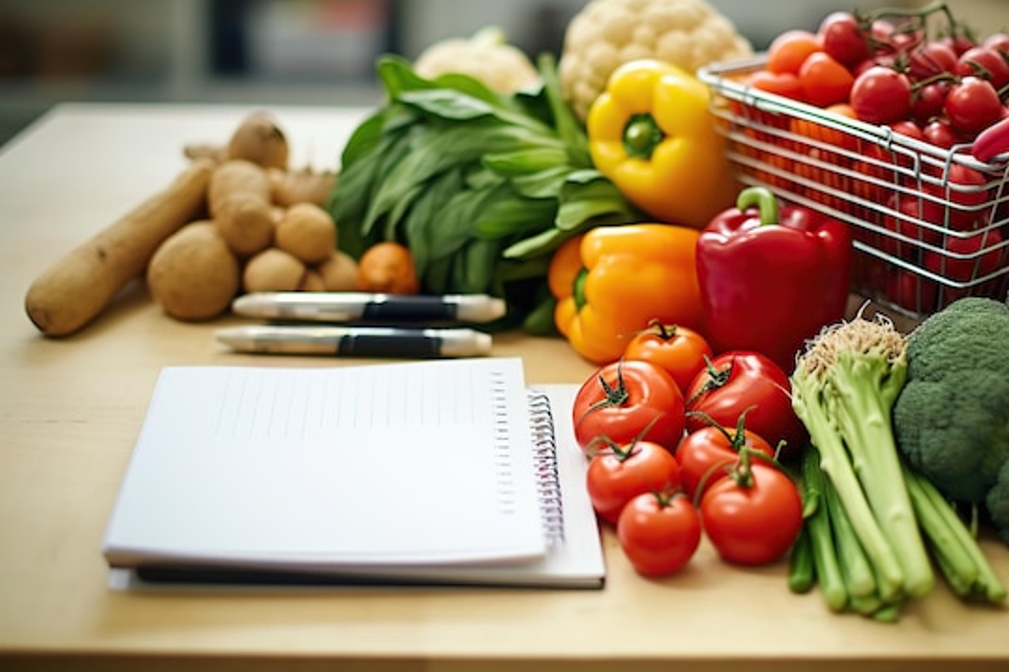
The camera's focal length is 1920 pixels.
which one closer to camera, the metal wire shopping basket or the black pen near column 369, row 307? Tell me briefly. Closer: the metal wire shopping basket
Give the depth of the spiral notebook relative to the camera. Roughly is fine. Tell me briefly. 88 centimetres from the camera.
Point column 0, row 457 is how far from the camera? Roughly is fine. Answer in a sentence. The depth is 92 centimetres.
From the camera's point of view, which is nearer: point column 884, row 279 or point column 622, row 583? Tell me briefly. Point column 622, row 583, I think.
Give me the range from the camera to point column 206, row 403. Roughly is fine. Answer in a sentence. The depth is 94 centimetres.
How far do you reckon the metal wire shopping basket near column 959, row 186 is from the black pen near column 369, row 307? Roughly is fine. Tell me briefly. Looks like 33 centimetres.
